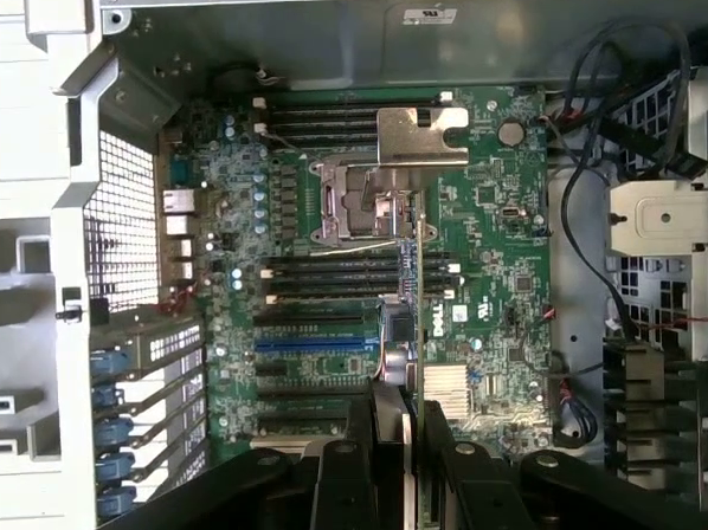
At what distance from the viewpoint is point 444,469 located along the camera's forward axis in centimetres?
10.7

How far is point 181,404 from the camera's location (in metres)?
0.339

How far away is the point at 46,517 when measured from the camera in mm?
413

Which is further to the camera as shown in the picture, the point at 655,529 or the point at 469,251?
the point at 469,251

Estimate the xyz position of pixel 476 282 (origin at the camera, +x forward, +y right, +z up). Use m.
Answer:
(0.379, 0.100, -0.014)

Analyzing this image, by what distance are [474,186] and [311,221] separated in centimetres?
13.4

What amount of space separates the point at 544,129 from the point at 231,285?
11.16 inches

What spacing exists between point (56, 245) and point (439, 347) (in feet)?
0.898

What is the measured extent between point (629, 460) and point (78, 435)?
1.092 ft

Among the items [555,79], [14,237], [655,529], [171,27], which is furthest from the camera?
[14,237]

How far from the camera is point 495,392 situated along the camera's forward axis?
38.0cm

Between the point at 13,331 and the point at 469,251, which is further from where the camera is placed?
the point at 13,331

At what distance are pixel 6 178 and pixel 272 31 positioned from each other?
0.954 feet

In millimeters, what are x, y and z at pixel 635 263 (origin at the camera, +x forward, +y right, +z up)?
(364, 223, 1)

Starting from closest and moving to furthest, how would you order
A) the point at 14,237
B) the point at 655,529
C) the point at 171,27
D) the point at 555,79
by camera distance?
the point at 655,529 < the point at 171,27 < the point at 555,79 < the point at 14,237

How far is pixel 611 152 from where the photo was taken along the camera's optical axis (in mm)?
383

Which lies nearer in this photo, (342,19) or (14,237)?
(342,19)

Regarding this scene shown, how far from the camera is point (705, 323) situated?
0.966 feet

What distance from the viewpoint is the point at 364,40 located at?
0.991 feet

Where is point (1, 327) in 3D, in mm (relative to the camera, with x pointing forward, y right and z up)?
(405, -305, -54)

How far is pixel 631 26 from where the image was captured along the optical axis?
276 millimetres

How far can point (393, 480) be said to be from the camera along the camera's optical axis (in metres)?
0.135

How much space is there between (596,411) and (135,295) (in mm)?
365
